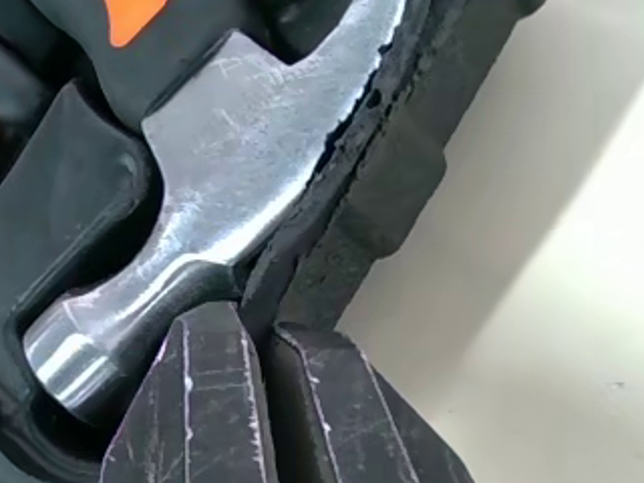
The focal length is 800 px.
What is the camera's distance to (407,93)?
0.354 ft

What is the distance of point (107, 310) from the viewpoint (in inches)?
4.57

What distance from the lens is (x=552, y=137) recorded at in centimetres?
14.0

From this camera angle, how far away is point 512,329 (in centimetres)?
12.8

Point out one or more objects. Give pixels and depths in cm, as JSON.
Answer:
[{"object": "hammer", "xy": [230, 137], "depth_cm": 11.5}]

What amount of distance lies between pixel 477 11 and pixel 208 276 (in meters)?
0.050

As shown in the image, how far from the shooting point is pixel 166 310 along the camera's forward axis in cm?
11.4

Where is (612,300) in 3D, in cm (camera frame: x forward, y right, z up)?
(12.5, 4.2, -0.9)

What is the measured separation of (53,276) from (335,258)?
1.83 inches

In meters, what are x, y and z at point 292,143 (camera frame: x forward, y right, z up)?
(0.110, -0.004, 0.013)

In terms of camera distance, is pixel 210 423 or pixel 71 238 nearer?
pixel 210 423

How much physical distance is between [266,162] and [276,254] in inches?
0.55

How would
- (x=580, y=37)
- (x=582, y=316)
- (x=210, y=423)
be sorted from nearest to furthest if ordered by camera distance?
(x=210, y=423) → (x=582, y=316) → (x=580, y=37)

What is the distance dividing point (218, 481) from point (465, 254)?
0.081 m

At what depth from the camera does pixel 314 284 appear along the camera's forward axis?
0.366 ft

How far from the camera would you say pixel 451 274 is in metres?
0.135

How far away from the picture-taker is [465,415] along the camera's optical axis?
0.123 meters

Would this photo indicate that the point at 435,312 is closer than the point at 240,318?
No
